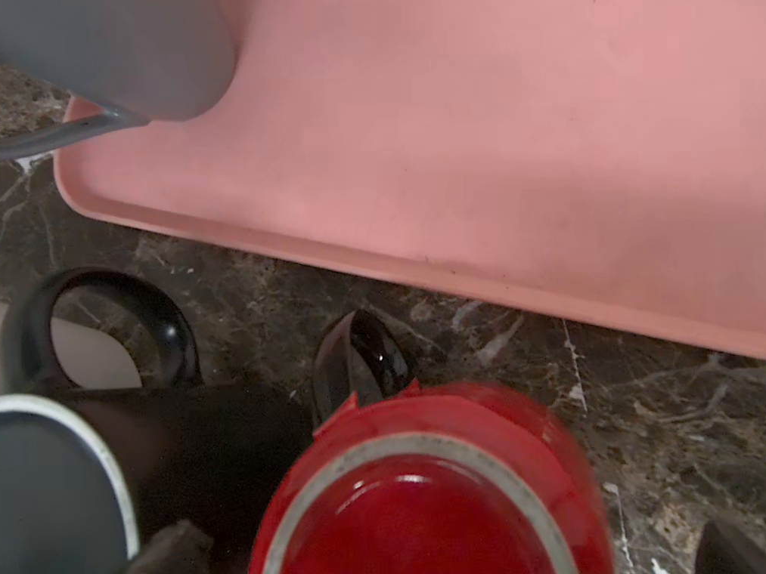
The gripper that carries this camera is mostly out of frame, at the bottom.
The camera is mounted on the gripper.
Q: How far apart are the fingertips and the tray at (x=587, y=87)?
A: Estimated at 6.7 inches.
